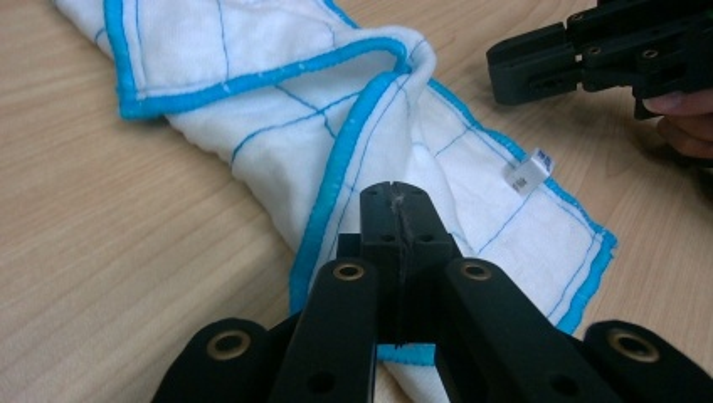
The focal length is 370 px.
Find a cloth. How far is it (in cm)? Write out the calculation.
Location: (300, 94)
Opposite edges: (268, 210), (433, 52)
Span in pixels = √((433 - 268)² + (210 - 52)²) = 228 px
True span ≈ 9.5 cm
Distance = focal length × true span / span in pixels = 370 × 9.5 / 228 = 15.4 cm
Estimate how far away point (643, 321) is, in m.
0.165
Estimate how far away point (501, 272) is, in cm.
7.3
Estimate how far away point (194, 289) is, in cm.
12.4
